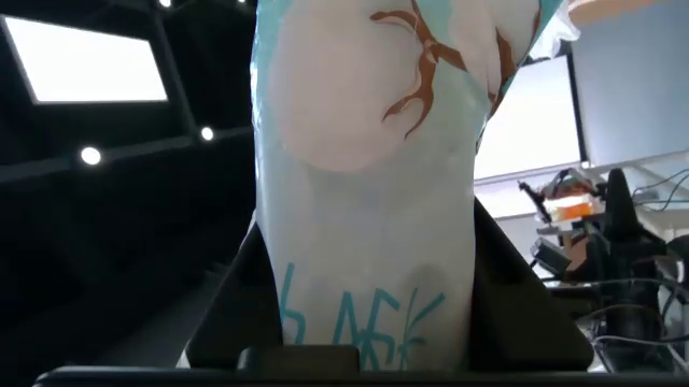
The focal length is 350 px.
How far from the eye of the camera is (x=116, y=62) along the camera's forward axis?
2298mm

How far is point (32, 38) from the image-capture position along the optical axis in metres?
1.919

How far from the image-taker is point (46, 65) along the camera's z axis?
196.2 centimetres

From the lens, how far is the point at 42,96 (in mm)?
1938

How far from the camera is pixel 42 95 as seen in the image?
6.360ft
